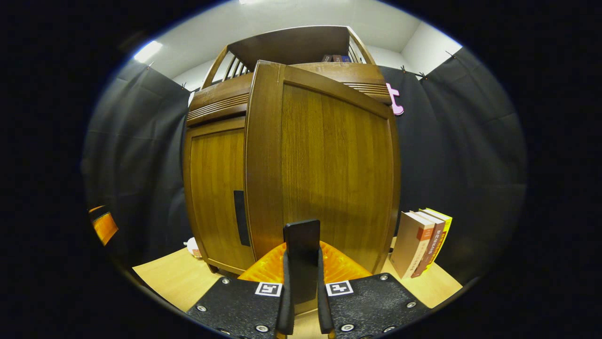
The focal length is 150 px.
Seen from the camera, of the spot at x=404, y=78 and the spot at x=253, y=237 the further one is the spot at x=404, y=78.
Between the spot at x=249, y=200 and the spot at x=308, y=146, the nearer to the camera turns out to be the spot at x=249, y=200.
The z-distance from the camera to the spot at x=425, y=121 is 74 cm.
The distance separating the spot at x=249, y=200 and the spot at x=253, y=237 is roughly 4 cm.
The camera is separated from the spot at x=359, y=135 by 22 cm.
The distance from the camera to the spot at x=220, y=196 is 35 cm.
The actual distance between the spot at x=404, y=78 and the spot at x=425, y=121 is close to 45 cm.
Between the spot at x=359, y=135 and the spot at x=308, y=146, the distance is 10 cm.
